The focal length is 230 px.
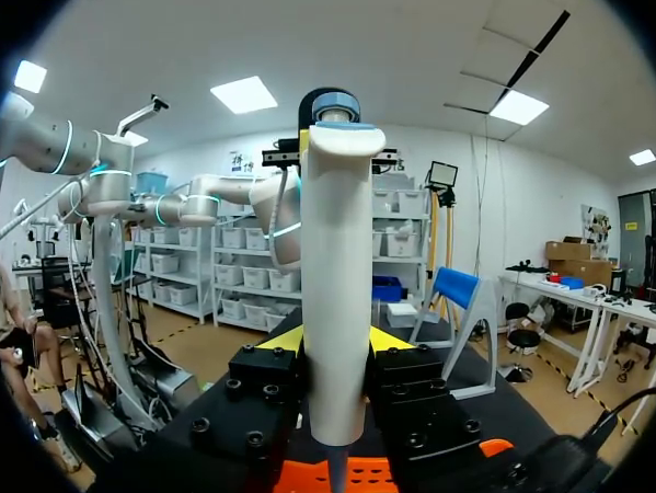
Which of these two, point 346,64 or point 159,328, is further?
point 159,328

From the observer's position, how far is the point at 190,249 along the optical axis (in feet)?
8.16

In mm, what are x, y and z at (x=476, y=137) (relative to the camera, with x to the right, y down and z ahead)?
(2032, -1501, 2433)

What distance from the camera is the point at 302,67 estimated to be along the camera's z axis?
5.323ft

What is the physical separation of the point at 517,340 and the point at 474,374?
4.810 ft

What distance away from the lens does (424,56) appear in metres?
1.29

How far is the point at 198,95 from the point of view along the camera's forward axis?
1.88 meters

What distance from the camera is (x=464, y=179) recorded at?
2480 millimetres

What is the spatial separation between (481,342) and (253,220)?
3186 millimetres

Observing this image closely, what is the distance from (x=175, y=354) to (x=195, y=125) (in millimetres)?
2876

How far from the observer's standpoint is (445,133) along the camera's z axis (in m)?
2.51

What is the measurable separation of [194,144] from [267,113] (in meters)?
1.64

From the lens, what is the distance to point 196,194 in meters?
0.71

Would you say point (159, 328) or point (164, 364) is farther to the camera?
point (159, 328)

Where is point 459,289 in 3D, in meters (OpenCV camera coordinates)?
(0.290, 0.097, 0.447)

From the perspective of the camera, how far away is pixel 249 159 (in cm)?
295.4

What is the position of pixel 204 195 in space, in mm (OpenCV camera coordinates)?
(-437, -177, 718)

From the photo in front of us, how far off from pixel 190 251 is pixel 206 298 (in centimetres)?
90.1

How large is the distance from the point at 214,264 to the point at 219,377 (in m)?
1.37

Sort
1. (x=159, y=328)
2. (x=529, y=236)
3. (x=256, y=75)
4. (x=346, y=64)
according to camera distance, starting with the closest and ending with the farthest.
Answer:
1. (x=346, y=64)
2. (x=256, y=75)
3. (x=159, y=328)
4. (x=529, y=236)

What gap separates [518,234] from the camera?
235.4 centimetres

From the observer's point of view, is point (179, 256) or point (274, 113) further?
point (179, 256)

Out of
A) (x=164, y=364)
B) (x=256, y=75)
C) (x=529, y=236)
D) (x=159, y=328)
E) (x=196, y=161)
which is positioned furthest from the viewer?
(x=196, y=161)
